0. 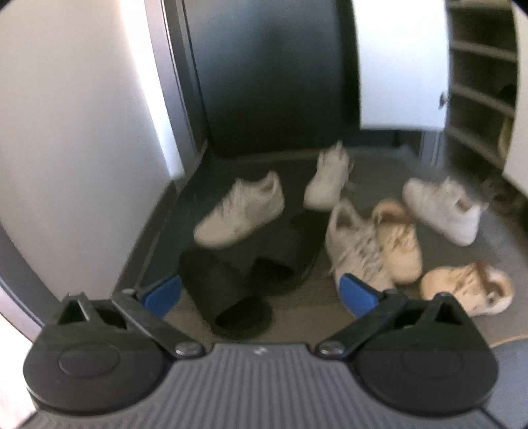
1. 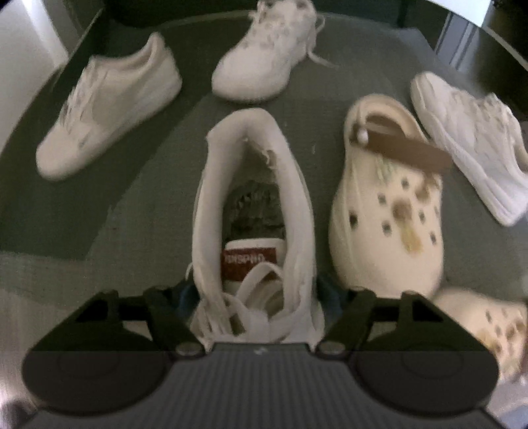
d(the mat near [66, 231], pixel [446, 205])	50.5 cm
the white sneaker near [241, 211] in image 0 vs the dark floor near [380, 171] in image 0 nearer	the white sneaker
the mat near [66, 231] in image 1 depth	24.9 cm
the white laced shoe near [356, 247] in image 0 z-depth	45.8 cm
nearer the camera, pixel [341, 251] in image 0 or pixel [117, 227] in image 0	pixel [341, 251] in image 0
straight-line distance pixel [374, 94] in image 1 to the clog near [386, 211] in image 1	27.0 cm
